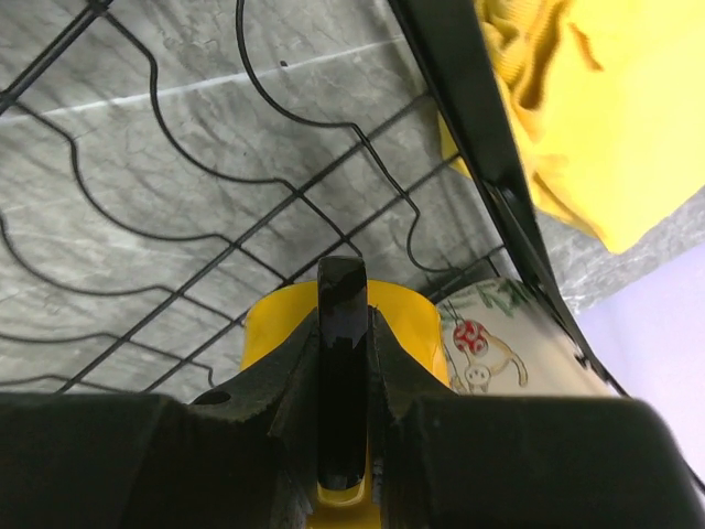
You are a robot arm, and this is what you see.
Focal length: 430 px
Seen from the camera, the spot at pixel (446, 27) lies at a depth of 11.4 centimeters.
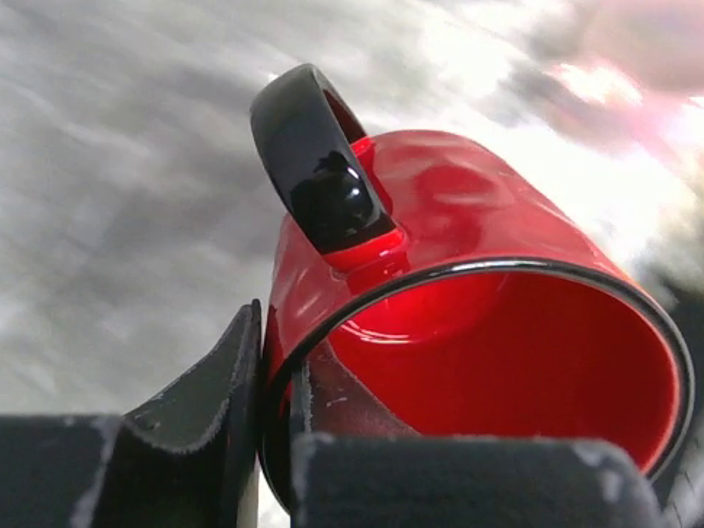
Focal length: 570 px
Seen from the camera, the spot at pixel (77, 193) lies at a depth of 16.8 centimeters.
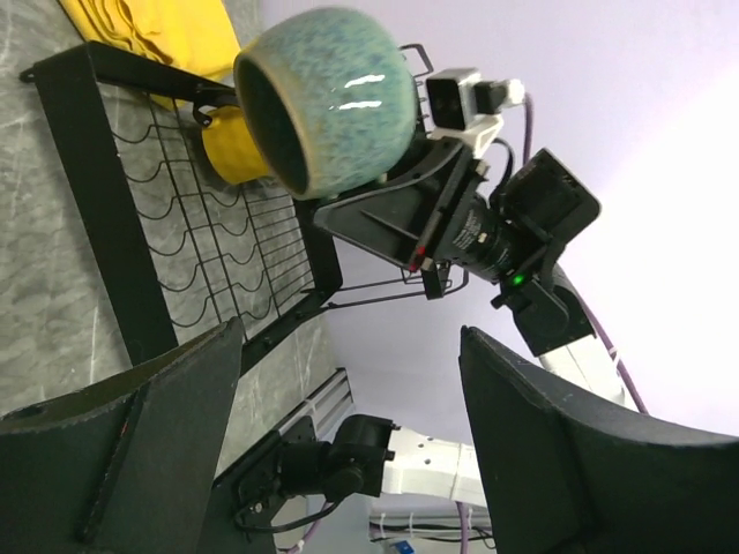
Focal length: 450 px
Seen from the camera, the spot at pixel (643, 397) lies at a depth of 73.3 centimeters.
